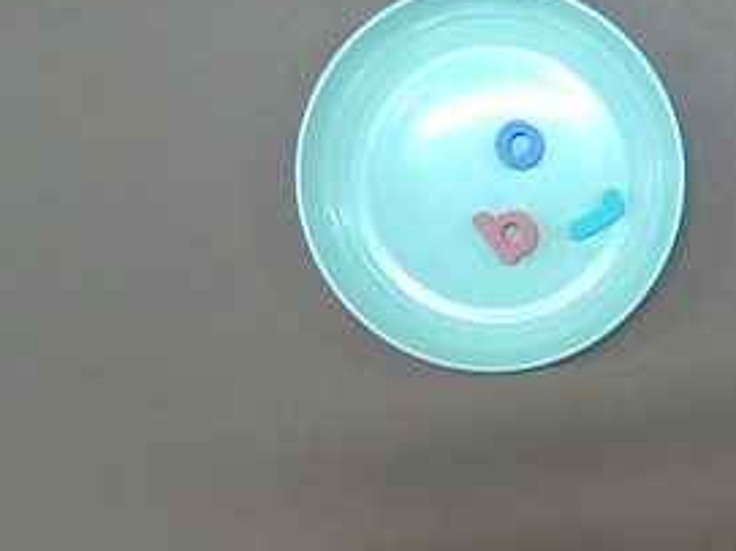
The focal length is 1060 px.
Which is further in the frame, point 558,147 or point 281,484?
point 281,484

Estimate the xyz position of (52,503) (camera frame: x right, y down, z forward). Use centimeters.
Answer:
(-17.2, 12.8, 62.0)

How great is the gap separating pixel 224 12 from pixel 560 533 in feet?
1.081

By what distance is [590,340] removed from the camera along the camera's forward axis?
528 mm

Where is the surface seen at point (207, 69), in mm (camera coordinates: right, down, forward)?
(-81, -108, 582)

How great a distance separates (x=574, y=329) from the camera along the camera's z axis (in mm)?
535

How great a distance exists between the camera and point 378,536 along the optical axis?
0.583 meters

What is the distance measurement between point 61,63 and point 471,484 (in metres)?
0.312

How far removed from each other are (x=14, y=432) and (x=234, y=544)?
0.445 feet

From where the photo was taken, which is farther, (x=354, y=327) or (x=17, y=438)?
(x=17, y=438)

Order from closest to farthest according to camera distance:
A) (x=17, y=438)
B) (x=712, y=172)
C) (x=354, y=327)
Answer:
1. (x=712, y=172)
2. (x=354, y=327)
3. (x=17, y=438)

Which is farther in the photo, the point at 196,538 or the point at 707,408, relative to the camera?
the point at 196,538

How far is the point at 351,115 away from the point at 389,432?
17.0 cm

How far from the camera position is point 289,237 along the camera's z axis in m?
0.580

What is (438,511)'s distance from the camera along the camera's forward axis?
0.575 meters

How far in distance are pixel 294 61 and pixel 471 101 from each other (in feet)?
0.313

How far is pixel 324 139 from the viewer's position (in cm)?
55.2

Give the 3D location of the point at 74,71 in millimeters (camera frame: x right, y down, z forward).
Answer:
(-151, -107, 597)

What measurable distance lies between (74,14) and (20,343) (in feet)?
0.587

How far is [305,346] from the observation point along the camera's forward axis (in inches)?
22.95

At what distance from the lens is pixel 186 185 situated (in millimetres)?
590

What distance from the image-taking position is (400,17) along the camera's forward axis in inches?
21.22

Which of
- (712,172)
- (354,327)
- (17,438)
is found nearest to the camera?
(712,172)
